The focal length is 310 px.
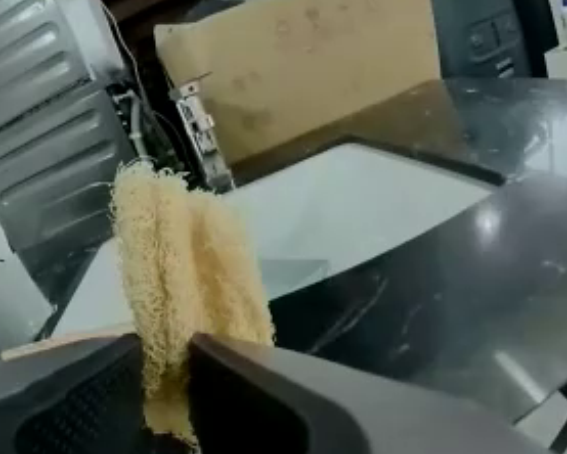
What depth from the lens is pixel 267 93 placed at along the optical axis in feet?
1.799

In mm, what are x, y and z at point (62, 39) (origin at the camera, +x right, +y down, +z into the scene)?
(-540, -490, 563)

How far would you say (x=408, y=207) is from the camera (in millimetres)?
312

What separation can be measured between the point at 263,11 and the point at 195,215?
515mm

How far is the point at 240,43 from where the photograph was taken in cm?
49.1

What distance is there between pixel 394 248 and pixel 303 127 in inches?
16.86

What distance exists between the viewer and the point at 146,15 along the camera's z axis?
72.82 inches

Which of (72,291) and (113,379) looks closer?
(113,379)

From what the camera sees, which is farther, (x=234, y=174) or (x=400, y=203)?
(x=234, y=174)

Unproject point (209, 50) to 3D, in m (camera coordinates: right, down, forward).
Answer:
(-0.113, -0.311, 0.481)

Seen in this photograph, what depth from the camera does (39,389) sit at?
54mm

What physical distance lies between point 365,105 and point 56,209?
0.851 m

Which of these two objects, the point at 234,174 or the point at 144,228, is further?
the point at 234,174

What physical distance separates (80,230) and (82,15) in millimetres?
615

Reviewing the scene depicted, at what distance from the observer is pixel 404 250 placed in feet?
0.731

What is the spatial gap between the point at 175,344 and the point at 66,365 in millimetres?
40

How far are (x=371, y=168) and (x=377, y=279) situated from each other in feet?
0.807

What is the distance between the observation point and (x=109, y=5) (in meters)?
1.623

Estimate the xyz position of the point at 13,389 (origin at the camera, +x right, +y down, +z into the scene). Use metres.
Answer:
(-0.058, 0.042, 0.050)

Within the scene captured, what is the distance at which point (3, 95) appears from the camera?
1.799 ft

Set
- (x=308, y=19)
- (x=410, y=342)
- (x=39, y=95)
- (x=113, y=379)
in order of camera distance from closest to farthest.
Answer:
1. (x=113, y=379)
2. (x=410, y=342)
3. (x=308, y=19)
4. (x=39, y=95)

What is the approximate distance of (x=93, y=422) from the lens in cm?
7.0

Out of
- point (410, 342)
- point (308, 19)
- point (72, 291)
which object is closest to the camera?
point (410, 342)
